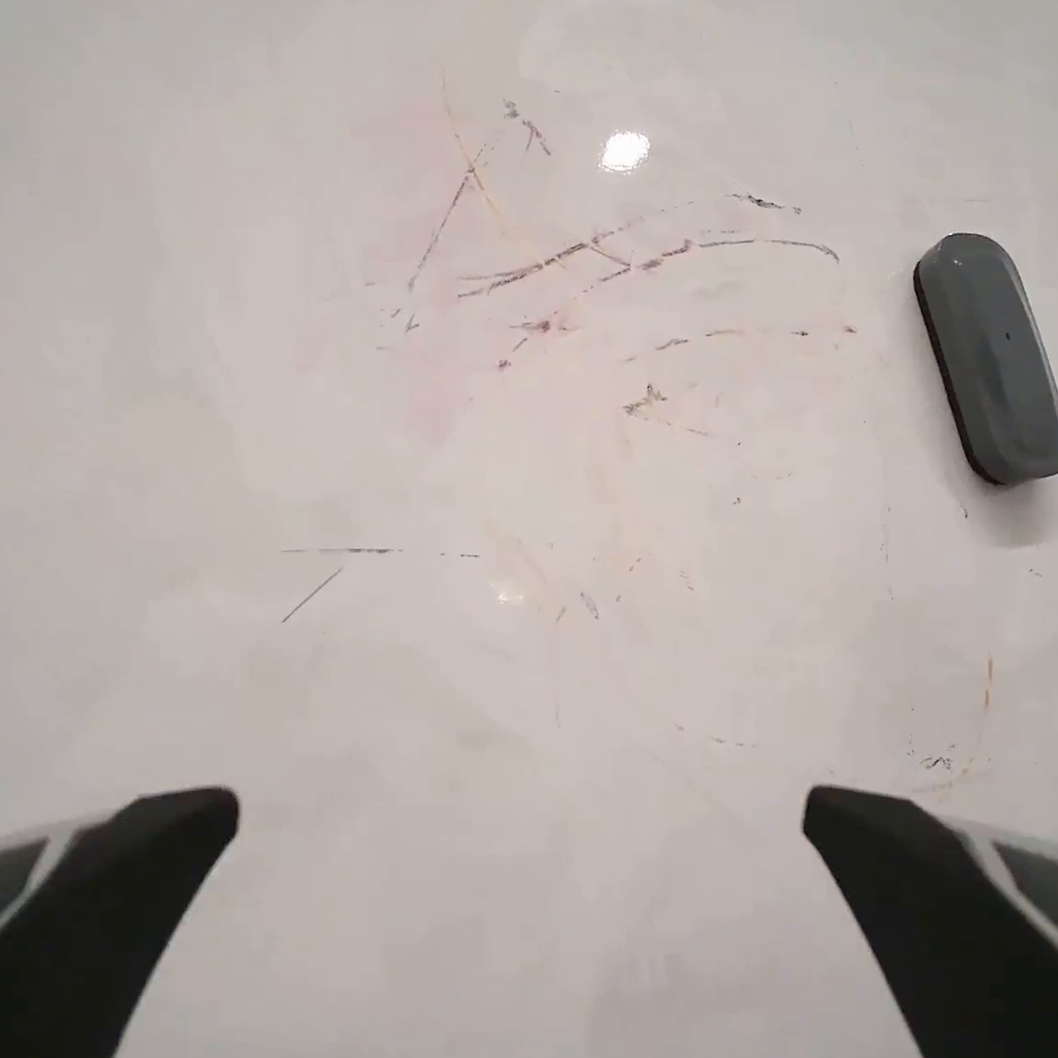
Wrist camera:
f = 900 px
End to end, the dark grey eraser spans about 0.125 metres.
